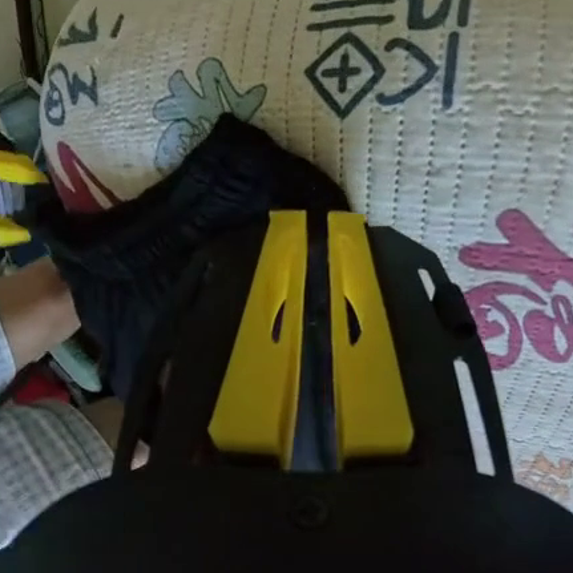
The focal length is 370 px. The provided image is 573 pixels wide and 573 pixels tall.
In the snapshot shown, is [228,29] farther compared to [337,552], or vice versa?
[228,29]

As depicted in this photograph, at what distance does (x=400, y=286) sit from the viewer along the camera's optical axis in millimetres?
89

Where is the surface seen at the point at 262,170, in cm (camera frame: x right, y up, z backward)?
(-0.9, 4.3, -13.5)

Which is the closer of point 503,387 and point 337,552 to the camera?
point 337,552

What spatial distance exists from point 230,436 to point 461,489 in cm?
3.9

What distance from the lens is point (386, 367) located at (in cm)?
7.3

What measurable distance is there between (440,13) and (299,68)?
0.054 meters

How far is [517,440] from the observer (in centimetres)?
17.7

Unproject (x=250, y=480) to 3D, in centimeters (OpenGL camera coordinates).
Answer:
(-0.6, -3.0, -5.4)

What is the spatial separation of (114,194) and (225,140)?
0.100 meters

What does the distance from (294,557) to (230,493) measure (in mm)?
13

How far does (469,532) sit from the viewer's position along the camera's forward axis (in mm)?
45

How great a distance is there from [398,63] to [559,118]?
0.055 meters

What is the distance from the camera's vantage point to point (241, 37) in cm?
12.6

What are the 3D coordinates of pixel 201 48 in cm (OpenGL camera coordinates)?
(-3.9, 9.9, -13.6)

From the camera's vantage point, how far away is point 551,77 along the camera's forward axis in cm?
8.2

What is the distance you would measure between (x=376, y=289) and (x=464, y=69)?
0.247 feet

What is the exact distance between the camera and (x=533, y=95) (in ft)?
0.286

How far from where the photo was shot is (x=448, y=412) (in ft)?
0.212

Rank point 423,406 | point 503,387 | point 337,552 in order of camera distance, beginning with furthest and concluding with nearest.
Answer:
point 503,387, point 423,406, point 337,552

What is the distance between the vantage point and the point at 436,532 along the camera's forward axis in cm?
4.6

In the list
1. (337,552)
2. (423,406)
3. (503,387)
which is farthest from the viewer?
(503,387)
